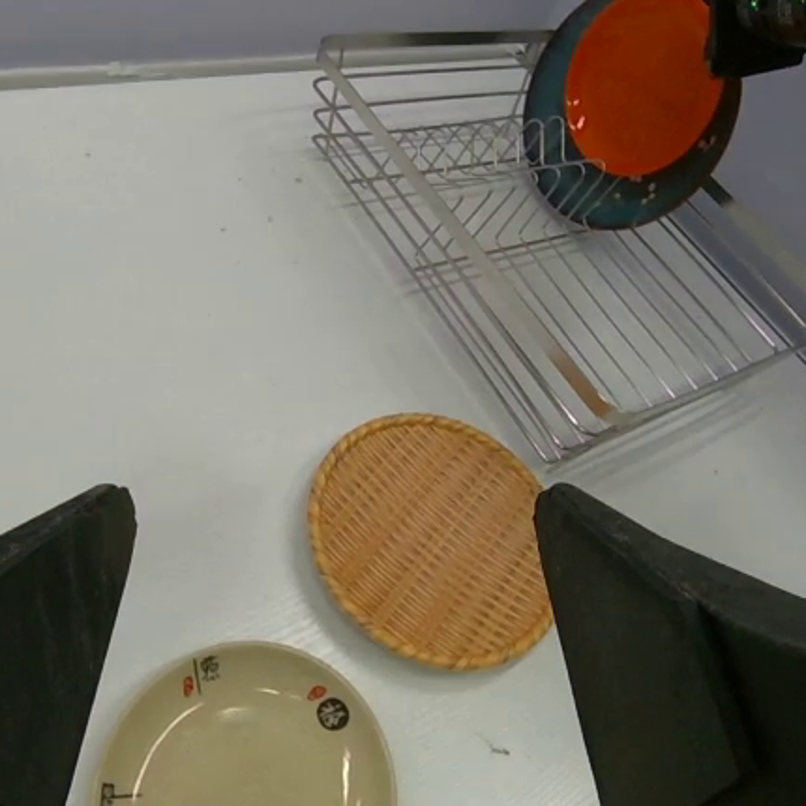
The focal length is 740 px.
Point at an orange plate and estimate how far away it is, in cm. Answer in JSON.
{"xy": [643, 92], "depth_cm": 64.1}
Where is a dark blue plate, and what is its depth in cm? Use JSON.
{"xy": [597, 197], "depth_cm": 69.5}
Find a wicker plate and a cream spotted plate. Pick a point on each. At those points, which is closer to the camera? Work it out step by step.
Wicker plate: at (418, 505), depth ≈ 49.1 cm
Cream spotted plate: at (252, 750), depth ≈ 38.2 cm
Depths: 38.2 < 49.1
Closer to the camera: cream spotted plate
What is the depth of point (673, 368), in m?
0.66
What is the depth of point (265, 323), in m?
0.55
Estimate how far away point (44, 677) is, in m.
0.11
